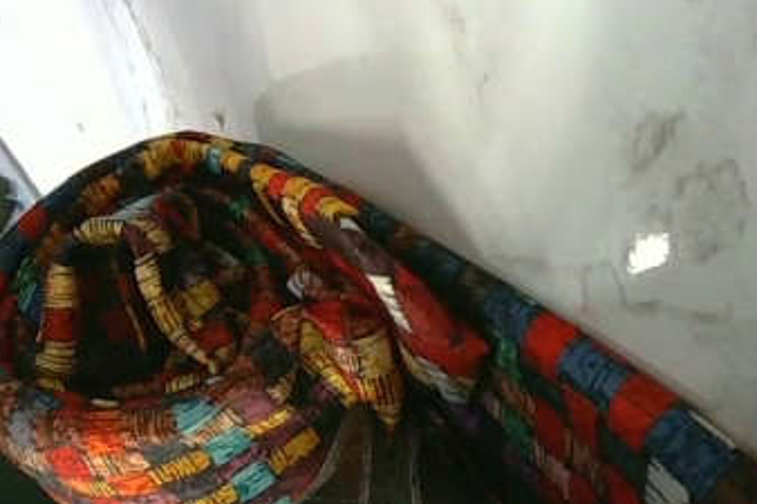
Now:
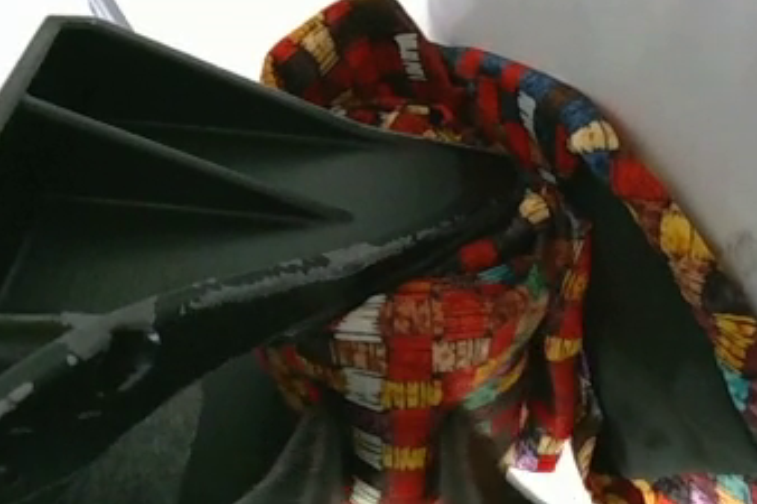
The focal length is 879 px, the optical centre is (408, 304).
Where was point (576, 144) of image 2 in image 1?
moved
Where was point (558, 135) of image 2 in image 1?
moved
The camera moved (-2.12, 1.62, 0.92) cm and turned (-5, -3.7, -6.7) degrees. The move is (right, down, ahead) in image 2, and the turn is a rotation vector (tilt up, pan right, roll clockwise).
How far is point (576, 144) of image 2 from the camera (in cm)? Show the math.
In image 1: it moved, so can't triangulate
Depth by eye ≈ 12.8 cm
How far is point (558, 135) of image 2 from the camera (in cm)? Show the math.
In image 1: it moved, so can't triangulate
Depth by eye ≈ 13.4 cm
